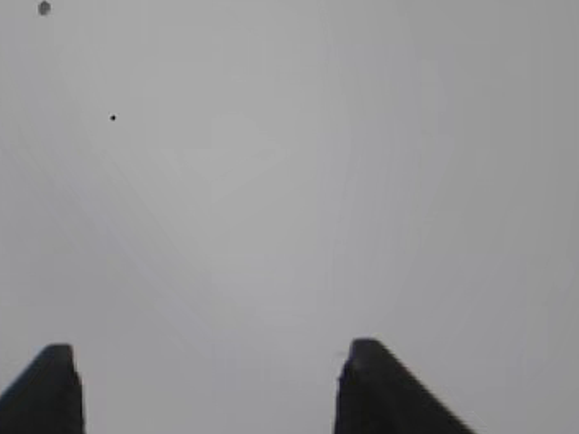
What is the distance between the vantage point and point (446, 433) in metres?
0.092

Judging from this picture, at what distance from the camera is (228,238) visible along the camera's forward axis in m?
0.378

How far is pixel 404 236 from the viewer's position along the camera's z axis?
40.5cm

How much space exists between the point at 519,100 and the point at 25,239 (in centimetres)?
25.7

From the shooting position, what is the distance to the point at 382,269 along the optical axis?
40.0 cm

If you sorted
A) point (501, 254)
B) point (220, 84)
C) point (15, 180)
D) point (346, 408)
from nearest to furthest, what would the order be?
point (346, 408), point (15, 180), point (220, 84), point (501, 254)

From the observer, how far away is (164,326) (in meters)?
0.367

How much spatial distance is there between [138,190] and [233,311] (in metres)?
0.072

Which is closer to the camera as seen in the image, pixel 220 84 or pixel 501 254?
pixel 220 84

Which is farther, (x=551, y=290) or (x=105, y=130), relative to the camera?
(x=551, y=290)

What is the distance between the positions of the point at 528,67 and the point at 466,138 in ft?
0.171

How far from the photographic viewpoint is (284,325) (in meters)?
0.384

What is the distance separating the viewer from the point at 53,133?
355mm

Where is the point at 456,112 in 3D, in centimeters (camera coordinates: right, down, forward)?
(8.4, -5.3, 41.6)

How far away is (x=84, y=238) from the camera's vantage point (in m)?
0.357

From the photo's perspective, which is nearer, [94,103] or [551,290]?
[94,103]

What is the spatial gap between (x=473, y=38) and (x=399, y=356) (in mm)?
165

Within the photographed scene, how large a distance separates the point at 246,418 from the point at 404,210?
127 millimetres

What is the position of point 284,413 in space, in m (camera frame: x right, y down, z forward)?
(-0.003, 0.092, 0.382)

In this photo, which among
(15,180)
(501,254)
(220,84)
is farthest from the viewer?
(501,254)

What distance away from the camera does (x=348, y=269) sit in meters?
0.395

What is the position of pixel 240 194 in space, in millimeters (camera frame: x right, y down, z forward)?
(-23, -11, 380)

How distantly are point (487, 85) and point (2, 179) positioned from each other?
0.245 meters
